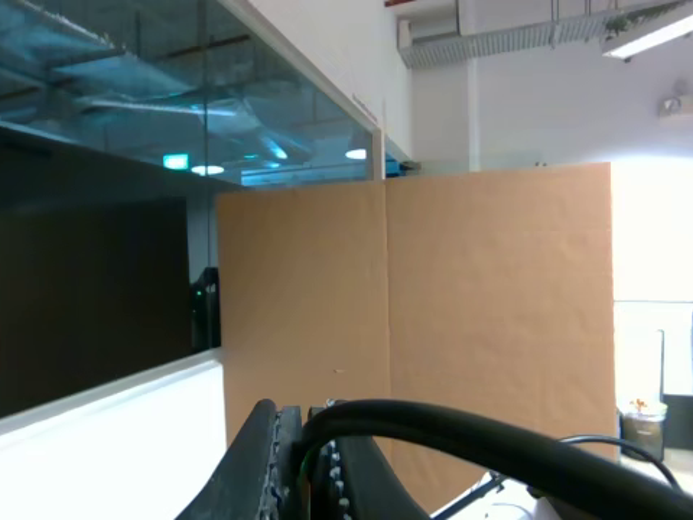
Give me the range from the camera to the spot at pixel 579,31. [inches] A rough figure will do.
130
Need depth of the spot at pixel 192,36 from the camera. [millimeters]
1163
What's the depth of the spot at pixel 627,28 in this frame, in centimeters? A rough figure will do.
313
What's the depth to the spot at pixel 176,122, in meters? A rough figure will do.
1.09
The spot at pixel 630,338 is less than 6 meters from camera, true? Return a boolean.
True
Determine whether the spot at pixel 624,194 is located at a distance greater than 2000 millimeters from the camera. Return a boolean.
True
